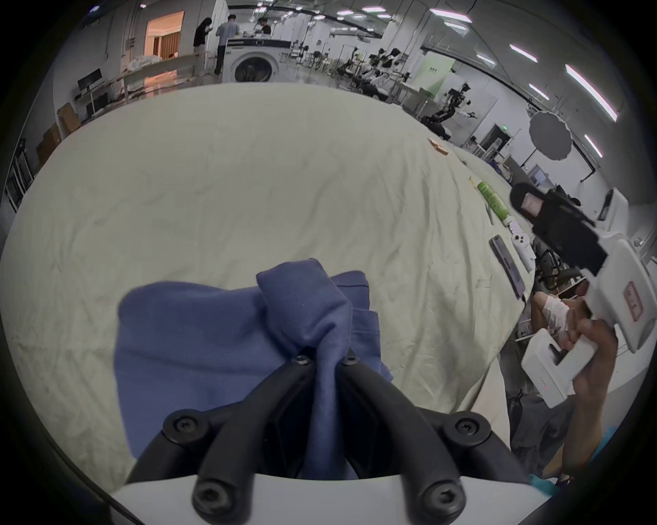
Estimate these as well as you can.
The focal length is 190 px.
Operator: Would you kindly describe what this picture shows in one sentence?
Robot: A black gripper holds a piece of cloth over a large sheet-covered surface, while a person's hand holds a white and black device on the right and a front-loading washing machine stands in the background of a large room.
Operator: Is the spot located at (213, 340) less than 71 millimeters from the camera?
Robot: No.
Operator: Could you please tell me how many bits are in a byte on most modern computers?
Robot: Eight bits
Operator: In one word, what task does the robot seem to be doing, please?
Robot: Folding
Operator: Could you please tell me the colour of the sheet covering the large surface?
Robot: Pale yellowish green
